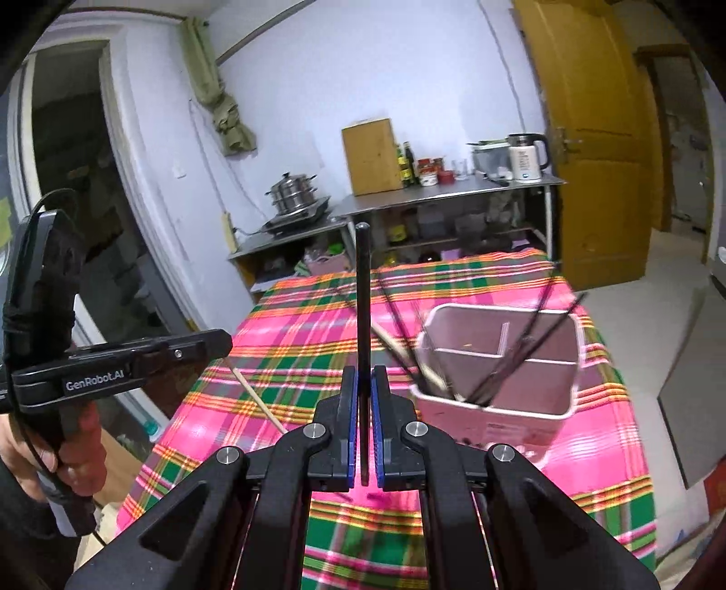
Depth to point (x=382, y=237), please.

It's about 1623 mm away.

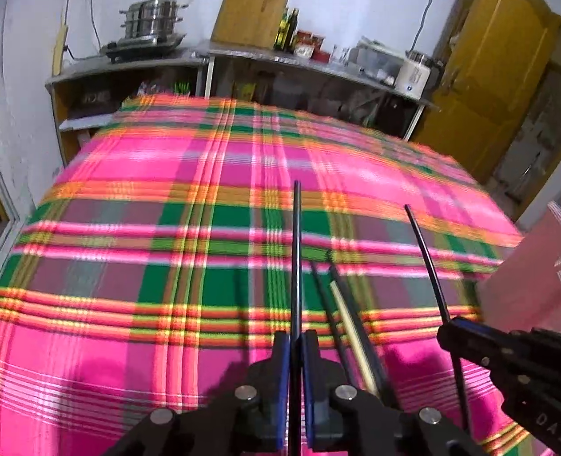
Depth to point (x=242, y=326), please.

It's about 174 mm away.

